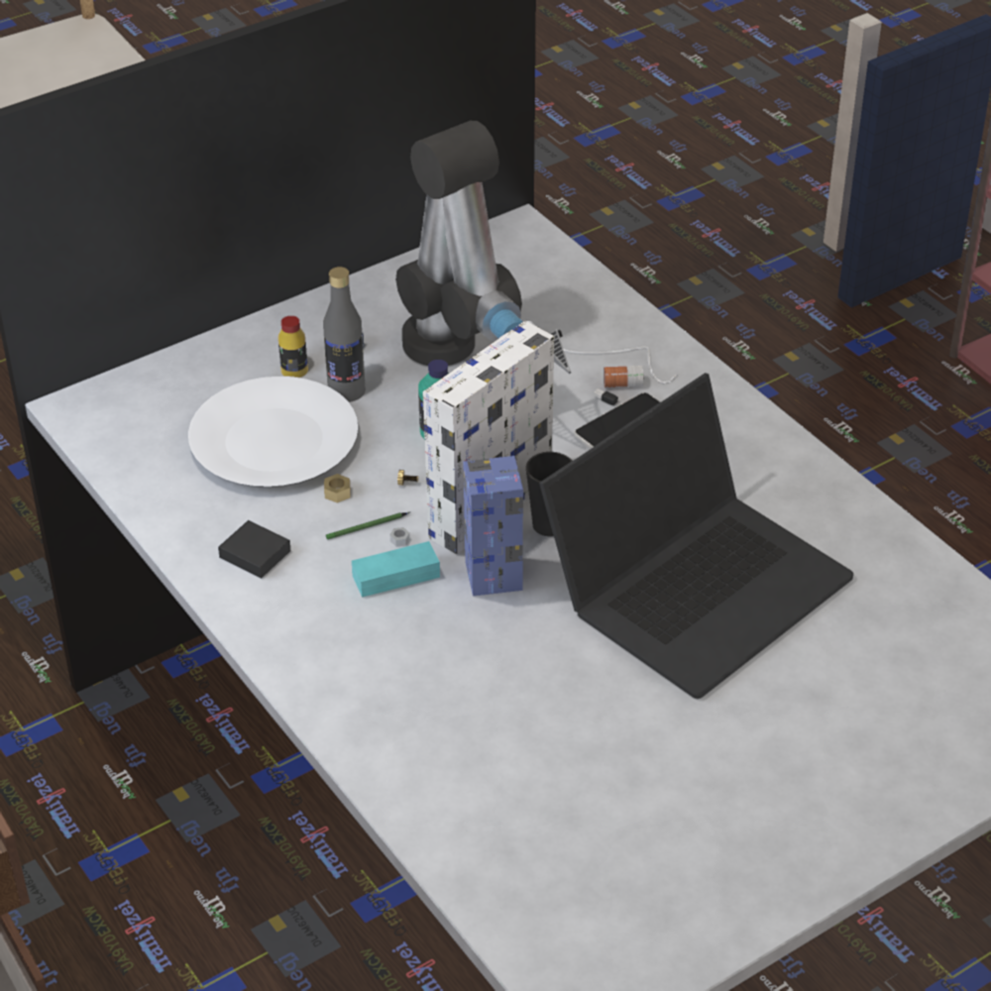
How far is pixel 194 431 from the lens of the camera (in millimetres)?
3319

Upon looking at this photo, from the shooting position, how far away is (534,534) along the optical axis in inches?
124.94

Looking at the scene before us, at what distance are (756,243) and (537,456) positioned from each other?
1.877m

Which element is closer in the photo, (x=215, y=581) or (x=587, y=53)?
(x=215, y=581)

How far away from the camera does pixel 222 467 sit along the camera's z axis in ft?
10.716

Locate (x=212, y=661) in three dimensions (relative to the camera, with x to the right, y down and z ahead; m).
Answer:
(-0.514, 0.302, 3.902)

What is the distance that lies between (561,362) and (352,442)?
34.6cm

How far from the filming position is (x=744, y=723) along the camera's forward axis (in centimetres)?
289.5

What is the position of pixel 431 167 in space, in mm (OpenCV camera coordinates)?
(-95, -485, 3180)

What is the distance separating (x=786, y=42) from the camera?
5516 millimetres

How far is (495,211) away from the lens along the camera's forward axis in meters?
3.771

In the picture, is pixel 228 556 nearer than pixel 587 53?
Yes

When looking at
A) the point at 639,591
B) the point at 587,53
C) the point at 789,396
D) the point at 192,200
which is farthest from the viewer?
the point at 587,53

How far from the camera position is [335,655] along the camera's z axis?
117.82 inches

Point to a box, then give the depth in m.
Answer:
[494, 525], 2.991 m

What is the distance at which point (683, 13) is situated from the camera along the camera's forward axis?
5627 mm

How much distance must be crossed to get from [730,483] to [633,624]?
0.312 meters

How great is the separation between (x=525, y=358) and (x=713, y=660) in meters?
0.500
